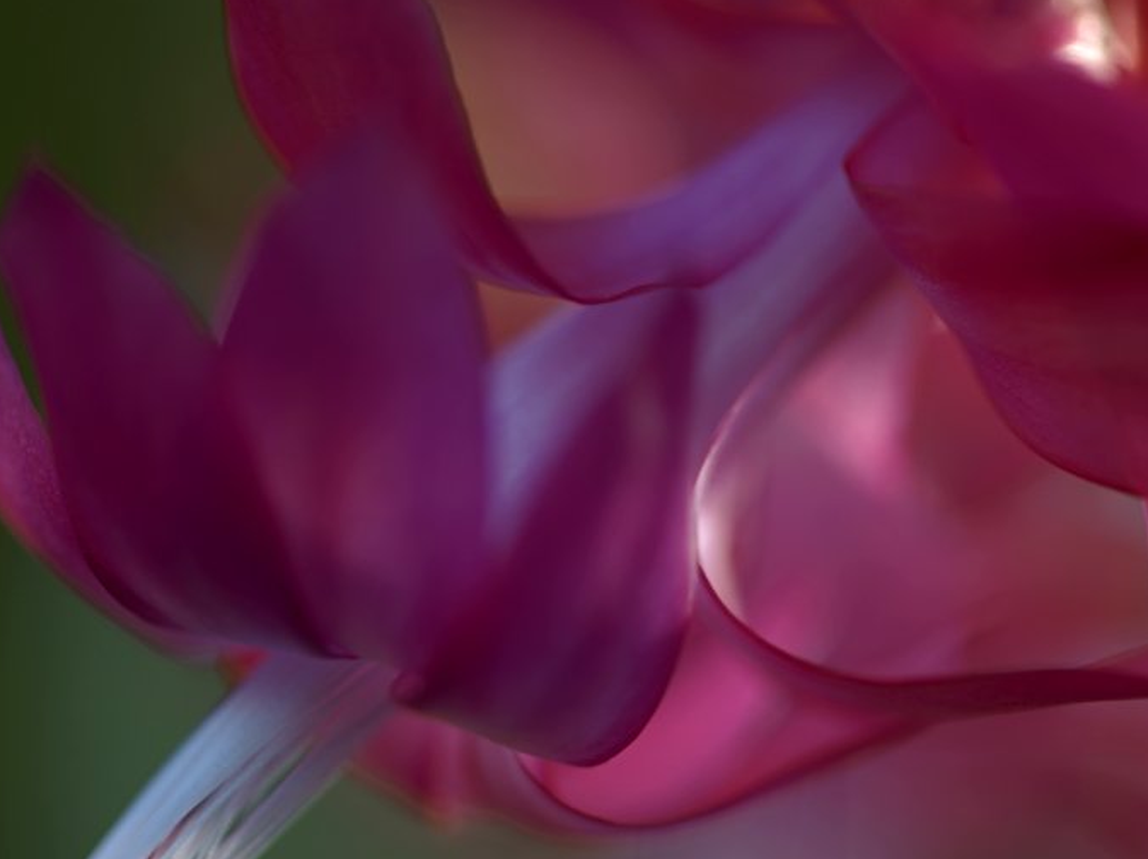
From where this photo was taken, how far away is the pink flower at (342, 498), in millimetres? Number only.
105
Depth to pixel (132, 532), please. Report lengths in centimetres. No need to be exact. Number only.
11
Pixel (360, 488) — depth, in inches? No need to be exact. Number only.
4
